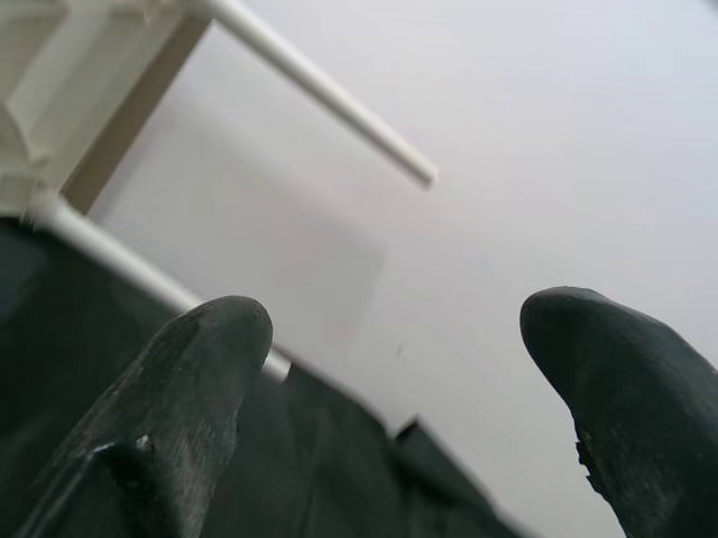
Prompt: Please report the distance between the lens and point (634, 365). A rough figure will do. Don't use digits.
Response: seven centimetres

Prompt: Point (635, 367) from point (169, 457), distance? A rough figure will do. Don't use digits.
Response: seven centimetres

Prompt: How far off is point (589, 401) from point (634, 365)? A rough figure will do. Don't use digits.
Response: one centimetre

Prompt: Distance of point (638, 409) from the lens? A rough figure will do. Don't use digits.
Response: seven centimetres

